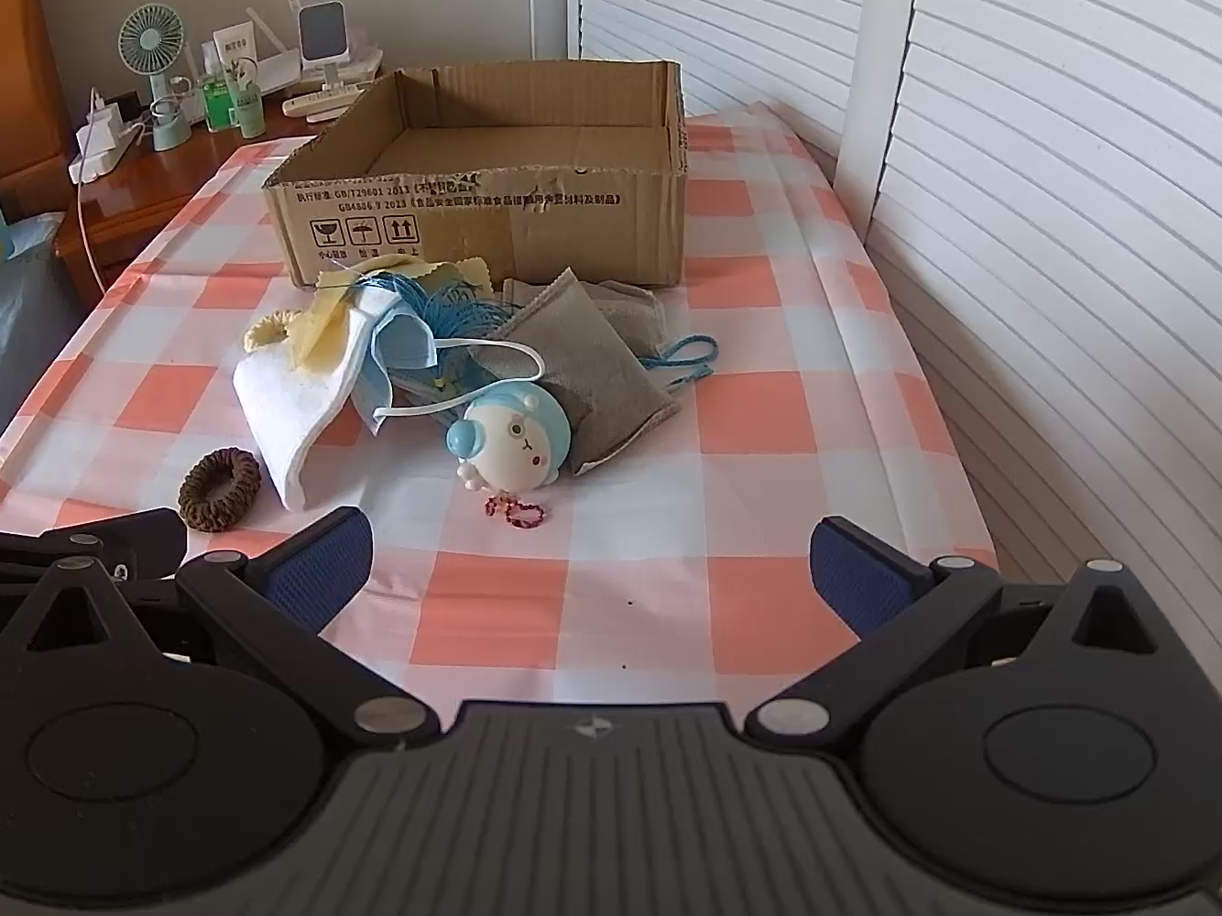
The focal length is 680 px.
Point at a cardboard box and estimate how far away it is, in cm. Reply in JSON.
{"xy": [410, 179], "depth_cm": 35.5}
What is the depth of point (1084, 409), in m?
0.34
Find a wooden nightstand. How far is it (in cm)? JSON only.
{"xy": [130, 204], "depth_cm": 65.4}
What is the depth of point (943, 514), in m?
0.27
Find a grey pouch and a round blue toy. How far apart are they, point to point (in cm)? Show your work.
Grey pouch: at (608, 398), depth ≈ 29.7 cm
Round blue toy: at (512, 436), depth ≈ 26.4 cm
Difference across the image ≈ 4.0 cm
Depth difference = 29.7 - 26.4 = 3.3 cm
Total distance = √(difference across the image² + depth difference²) = √(4.0² + 3.3²) = 5.2 cm
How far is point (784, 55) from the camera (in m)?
0.59
